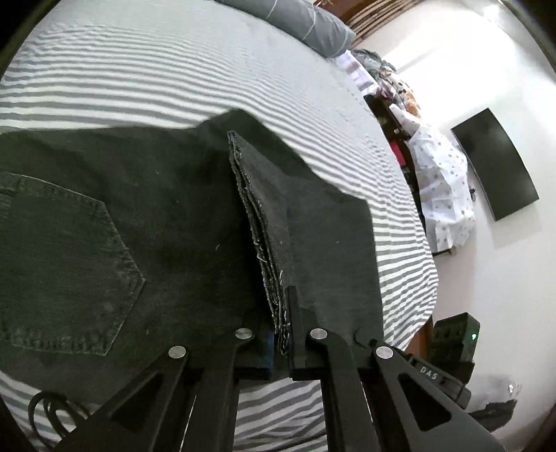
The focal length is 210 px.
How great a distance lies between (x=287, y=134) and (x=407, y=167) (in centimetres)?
158.5

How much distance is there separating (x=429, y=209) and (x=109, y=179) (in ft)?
5.349

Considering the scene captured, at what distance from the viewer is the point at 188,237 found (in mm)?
135

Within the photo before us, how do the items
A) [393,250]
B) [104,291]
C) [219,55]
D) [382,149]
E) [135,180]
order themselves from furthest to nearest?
[382,149], [393,250], [219,55], [135,180], [104,291]

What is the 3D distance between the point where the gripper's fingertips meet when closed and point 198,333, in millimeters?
61

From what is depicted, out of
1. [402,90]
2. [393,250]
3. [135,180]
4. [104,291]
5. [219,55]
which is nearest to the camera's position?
[104,291]

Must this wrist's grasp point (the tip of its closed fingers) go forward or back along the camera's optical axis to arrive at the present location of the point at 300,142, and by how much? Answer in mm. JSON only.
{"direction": "forward", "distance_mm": 157}

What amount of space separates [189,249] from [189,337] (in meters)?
0.059

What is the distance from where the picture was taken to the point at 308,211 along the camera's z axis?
198 mm

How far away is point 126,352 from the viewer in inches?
3.54

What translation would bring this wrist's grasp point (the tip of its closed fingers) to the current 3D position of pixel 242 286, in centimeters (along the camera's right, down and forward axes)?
(-2.5, 0.2, 1.7)

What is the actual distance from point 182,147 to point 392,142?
1874 millimetres

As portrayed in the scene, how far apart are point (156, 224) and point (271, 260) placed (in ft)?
0.254

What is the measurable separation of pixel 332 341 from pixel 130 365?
0.367ft

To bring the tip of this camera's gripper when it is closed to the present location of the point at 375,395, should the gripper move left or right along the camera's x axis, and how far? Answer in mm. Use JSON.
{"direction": "right", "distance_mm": 30}

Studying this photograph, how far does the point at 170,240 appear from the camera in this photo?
12.8cm

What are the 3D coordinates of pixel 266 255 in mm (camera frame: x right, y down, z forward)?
(-7, 11, 115)

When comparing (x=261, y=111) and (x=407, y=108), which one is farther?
(x=407, y=108)

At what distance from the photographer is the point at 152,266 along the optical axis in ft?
0.398

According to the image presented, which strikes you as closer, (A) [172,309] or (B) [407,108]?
(A) [172,309]

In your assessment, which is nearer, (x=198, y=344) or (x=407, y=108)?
(x=198, y=344)

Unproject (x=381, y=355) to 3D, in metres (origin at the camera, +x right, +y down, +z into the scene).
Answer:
(0.033, 0.039, 0.056)

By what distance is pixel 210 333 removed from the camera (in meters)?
0.129

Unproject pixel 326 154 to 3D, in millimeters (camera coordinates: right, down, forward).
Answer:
(76, -131, 325)

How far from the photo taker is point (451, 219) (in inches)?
43.43

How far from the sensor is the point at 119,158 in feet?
0.369

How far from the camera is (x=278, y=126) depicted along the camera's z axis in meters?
0.269
